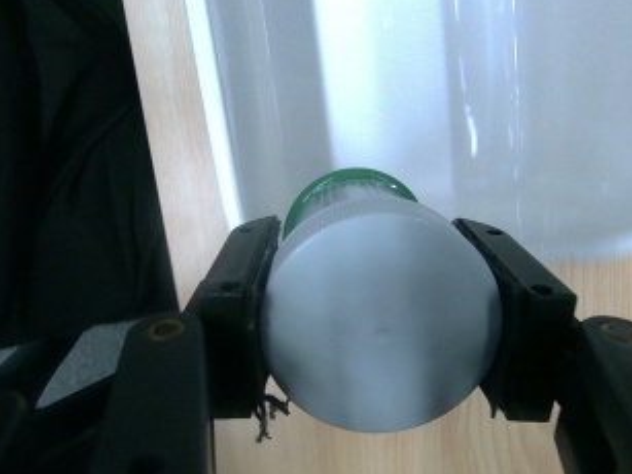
### Is the point at [56, 75] nearer the camera than the point at [441, 283], or is it the reverse?
The point at [441, 283].

### Tell me the distance between the point at [441, 283] and the point at [200, 81]. Round it.
Around 0.23 m.

### How far does the camera sit from the point at [173, 141]? Round it.
Around 0.28 m.

### I want to know how far the point at [200, 81] is from the camera. Round it.
Around 0.27 m.

### What's the camera's distance to the point at [538, 291]? Round it.
Around 0.08 m.

